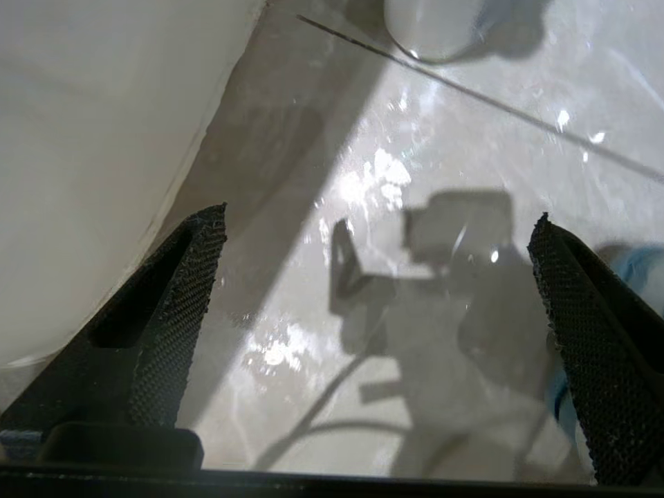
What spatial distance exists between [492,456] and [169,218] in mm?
270

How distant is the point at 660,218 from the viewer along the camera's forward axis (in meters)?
0.27

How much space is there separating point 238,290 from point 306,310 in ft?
0.16

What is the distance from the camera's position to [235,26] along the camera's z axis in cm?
27.9

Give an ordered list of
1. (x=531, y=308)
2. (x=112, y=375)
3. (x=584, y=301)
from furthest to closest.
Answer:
(x=531, y=308) > (x=584, y=301) > (x=112, y=375)

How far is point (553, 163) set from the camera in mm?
273

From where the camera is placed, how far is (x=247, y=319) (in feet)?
0.99

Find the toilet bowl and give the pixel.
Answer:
[28, 173]

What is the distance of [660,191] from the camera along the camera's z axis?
0.871 feet

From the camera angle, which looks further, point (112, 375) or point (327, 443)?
point (327, 443)

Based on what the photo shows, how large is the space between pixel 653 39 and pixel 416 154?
0.15 metres

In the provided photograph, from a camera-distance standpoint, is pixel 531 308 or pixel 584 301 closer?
pixel 584 301

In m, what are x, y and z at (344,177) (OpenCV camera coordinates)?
(0.008, -0.047, 0.292)

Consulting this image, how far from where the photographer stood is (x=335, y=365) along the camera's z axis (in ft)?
0.97

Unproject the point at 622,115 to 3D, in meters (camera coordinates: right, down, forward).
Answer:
(0.175, -0.081, 0.265)

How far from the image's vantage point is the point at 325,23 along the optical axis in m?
0.28

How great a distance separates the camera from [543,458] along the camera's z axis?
0.29 meters
